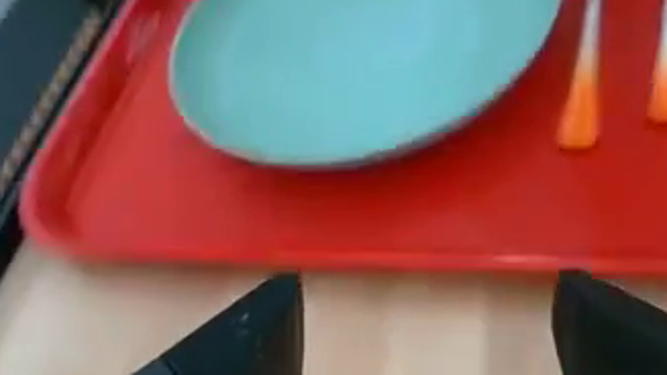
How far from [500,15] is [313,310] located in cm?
21.1

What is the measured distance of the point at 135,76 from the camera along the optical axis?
505mm

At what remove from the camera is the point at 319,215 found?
368 mm

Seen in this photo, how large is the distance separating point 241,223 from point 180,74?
0.114 m

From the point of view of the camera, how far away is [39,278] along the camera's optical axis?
409 millimetres

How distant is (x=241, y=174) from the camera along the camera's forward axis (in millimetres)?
407

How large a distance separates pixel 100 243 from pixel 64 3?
225.7cm

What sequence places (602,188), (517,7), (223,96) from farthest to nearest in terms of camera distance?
1. (223,96)
2. (517,7)
3. (602,188)

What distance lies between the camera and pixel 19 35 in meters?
2.339

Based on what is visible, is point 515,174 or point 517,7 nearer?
point 515,174

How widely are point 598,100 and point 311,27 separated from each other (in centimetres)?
20.1

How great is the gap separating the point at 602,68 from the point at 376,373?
214 mm

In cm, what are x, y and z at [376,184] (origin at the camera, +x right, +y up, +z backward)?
(2.4, 0.2, -36.8)

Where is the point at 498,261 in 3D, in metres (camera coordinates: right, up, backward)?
(0.075, -0.034, -0.295)

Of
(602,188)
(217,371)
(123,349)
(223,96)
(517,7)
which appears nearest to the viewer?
(217,371)

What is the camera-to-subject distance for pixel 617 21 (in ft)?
1.268

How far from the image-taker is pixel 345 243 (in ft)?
1.149

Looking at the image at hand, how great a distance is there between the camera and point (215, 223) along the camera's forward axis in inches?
15.28

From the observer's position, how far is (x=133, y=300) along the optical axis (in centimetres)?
37.6

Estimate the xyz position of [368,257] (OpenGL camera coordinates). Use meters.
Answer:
(0.017, -0.034, -0.318)

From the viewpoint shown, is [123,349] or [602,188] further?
[123,349]

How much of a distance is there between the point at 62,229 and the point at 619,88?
0.336 meters

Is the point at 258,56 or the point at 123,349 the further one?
the point at 258,56
